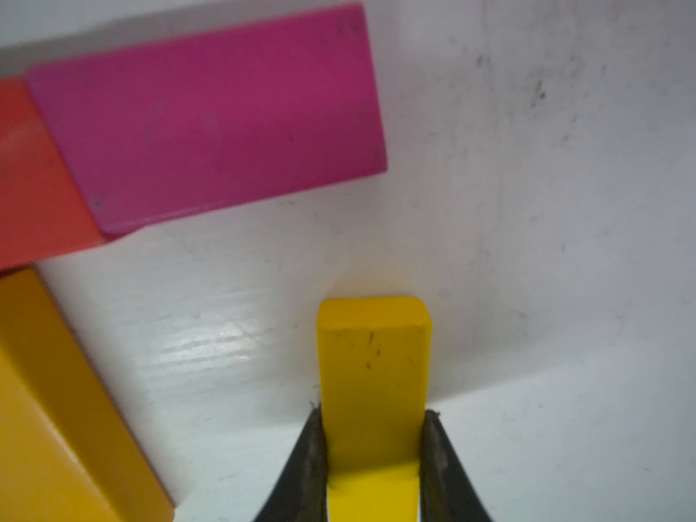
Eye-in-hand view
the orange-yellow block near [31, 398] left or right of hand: left
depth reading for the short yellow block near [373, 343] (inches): 3
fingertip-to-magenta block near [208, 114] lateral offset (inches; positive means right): -1
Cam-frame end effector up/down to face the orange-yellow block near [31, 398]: up
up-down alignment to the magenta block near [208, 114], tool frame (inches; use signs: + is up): +3
